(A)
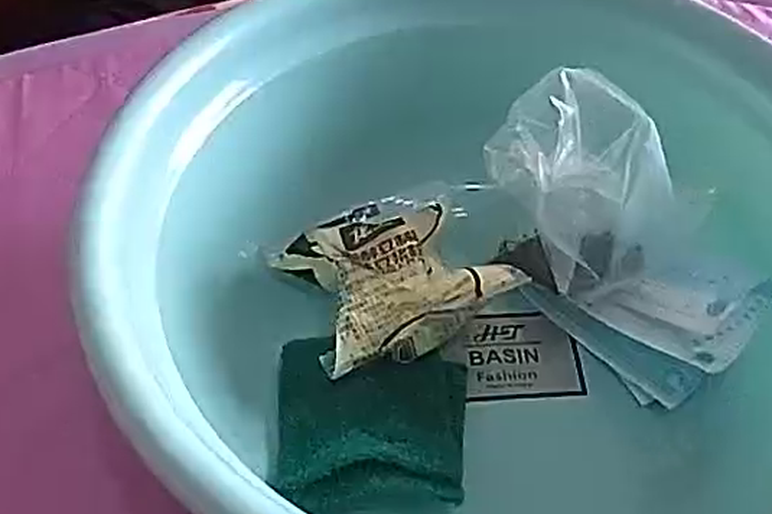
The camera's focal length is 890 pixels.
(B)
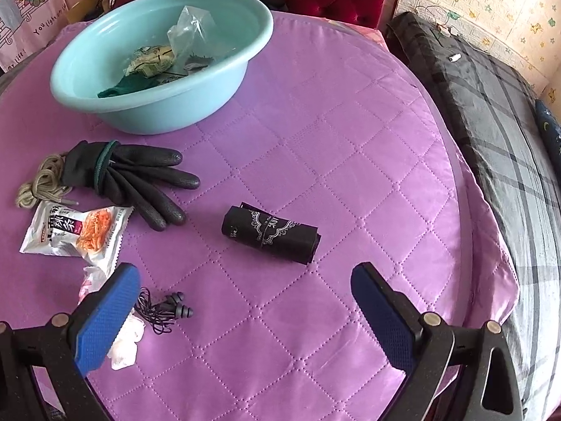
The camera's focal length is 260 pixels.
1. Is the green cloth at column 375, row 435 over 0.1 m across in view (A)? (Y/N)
N
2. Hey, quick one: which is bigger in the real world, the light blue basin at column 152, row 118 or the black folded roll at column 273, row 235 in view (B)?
light blue basin
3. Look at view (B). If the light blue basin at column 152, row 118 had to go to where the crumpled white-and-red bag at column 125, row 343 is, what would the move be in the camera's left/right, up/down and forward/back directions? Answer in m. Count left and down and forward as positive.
0.005, 0.192, -0.071
